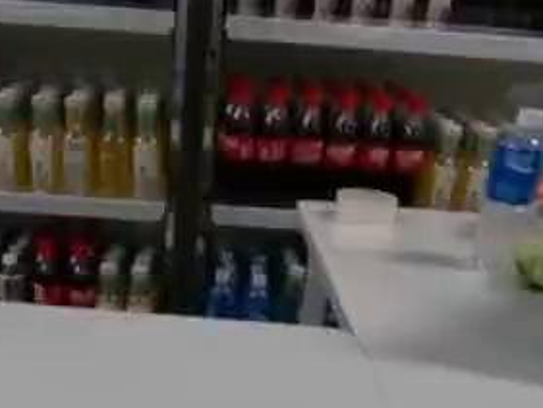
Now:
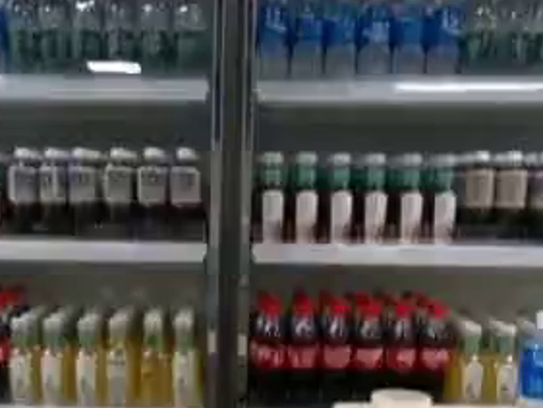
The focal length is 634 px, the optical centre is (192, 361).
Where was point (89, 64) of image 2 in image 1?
out of view
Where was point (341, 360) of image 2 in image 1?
[311, 155]
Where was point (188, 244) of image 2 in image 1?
[154, 13]
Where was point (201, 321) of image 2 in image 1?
[166, 107]
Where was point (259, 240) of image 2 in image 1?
[234, 12]
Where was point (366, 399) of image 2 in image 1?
[331, 198]
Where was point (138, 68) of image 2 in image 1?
out of view
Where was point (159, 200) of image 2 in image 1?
out of view
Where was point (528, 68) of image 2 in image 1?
out of view
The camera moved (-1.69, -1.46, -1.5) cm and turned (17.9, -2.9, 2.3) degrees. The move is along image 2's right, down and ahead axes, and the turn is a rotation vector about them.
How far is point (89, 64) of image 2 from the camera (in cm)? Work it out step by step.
Match in image 1: out of view, so can't triangulate
Depth ≈ 134.8 cm
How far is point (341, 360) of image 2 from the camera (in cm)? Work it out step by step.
Match in image 1: (311, 155)
Lens distortion: small
Corrected for the turn = (311, 155) rotated by (-17.9, 2.9, -2.3) degrees = (334, 354)
Shift in x = 334 − 341 = -7 px, too small to triangulate
Depth ≈ 136.1 cm
